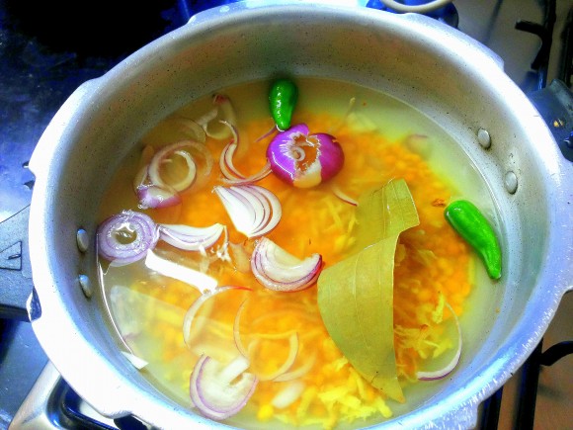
1. What is the real-world size of the green chili pepper @ 476,233 at its longest? I need it in mm. Just the number.
47
2. will need to grip the green chili pepper @ 476,233, how wide is it
I need it in mm. Just the number.
16
3. How far does the camera sit from the dried bay leaf @ 369,287? I need it in mm. Just the number.
375
4. Give me the direct distance from the sliced onion ring @ 453,358 to the dried bay leaf @ 369,287. I need it in mm. Just the number.
62
